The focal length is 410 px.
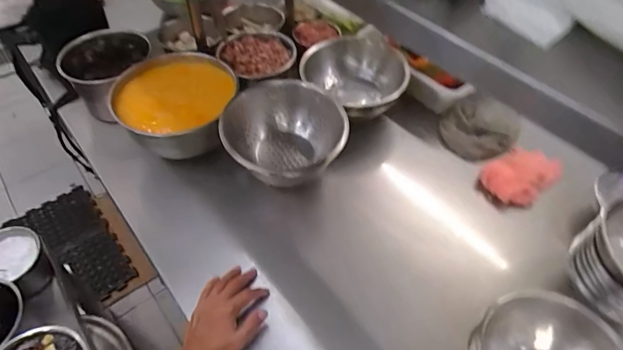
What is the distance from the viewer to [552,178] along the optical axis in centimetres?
77.9

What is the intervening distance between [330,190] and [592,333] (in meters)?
0.45

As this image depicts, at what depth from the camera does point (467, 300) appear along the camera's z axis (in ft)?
2.48

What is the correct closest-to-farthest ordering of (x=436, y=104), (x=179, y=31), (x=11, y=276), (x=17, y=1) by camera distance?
(x=11, y=276) < (x=436, y=104) < (x=179, y=31) < (x=17, y=1)

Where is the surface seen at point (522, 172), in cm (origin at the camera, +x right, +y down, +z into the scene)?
(40.8, -0.5, 79.5)

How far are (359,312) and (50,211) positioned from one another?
1487 millimetres

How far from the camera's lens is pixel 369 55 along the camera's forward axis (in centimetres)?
92.3

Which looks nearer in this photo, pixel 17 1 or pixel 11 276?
pixel 11 276

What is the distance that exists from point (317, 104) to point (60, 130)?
68.0 cm

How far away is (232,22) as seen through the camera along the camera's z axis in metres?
1.10

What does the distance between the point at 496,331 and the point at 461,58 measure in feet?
1.74

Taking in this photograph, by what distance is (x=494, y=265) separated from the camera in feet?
2.45

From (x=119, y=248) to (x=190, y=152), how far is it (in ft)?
3.35

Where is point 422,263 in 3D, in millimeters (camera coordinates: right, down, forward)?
(208, 166, 771)

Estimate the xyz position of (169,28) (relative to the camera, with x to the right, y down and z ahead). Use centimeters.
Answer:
(-37.2, -38.5, 108.0)

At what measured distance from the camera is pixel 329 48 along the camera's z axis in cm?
92.9

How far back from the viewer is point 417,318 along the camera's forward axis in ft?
2.56

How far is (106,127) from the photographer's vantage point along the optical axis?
3.057 ft

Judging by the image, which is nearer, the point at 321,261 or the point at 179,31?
the point at 321,261

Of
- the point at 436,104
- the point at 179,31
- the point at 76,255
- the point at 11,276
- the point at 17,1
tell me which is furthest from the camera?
the point at 76,255

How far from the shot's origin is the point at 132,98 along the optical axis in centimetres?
82.3

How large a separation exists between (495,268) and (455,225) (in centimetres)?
10.2
